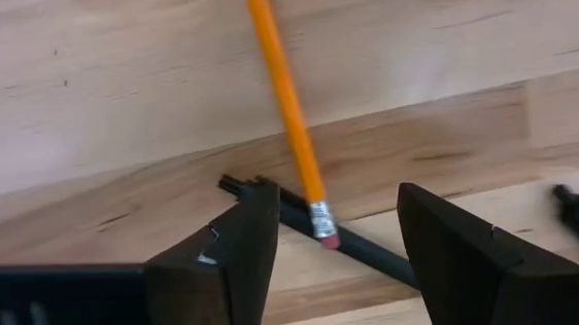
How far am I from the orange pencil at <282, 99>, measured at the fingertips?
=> 48 millimeters
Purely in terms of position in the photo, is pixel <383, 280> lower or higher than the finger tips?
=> Lower
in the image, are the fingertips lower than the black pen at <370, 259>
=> No
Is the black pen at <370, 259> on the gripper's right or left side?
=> Right
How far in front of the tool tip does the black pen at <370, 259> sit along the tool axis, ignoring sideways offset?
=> 22 millimeters
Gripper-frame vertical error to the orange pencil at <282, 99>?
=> Up 27 millimeters
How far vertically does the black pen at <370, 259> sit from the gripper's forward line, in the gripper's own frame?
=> Down 41 millimeters
